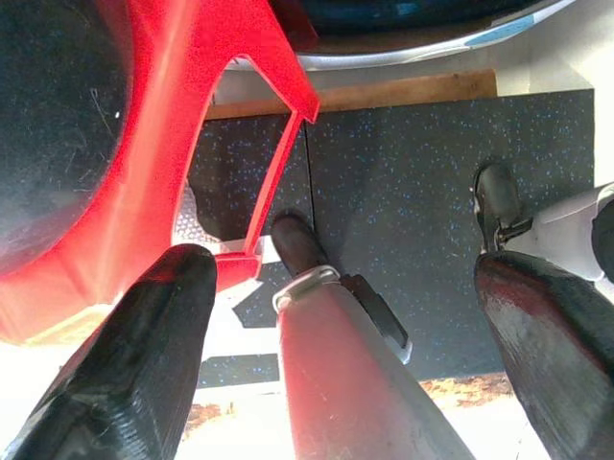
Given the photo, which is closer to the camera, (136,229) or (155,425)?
(155,425)

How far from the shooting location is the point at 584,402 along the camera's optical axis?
6.4cm

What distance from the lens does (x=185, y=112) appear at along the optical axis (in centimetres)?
23.6

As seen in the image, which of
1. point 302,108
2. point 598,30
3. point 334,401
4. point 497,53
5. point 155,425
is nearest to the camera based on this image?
point 155,425

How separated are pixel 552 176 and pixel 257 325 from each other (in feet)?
1.88

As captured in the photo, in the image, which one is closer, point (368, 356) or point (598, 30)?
point (368, 356)

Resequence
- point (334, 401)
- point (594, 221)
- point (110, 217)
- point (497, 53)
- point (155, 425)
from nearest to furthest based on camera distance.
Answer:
point (155, 425) < point (334, 401) < point (110, 217) < point (594, 221) < point (497, 53)

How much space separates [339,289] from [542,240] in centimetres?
29.8

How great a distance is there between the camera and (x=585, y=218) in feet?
1.19

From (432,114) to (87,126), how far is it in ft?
1.93

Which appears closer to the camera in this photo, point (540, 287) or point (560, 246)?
point (540, 287)

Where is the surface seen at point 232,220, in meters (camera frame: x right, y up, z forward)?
(-0.129, 0.011, 0.661)

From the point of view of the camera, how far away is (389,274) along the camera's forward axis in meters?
0.68

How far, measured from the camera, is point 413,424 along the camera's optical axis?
144 mm

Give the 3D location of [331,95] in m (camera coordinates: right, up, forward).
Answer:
(0.040, 0.236, 0.694)

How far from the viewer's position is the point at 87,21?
0.14 metres

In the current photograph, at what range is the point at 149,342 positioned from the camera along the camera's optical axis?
6.2 centimetres

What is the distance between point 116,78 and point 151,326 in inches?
5.63

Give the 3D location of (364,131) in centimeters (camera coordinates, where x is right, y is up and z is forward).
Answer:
(9.1, 15.8, 64.3)

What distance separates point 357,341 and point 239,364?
0.55 meters

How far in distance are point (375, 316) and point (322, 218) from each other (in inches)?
15.48

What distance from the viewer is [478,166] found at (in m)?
0.66

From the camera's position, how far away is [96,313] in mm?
222
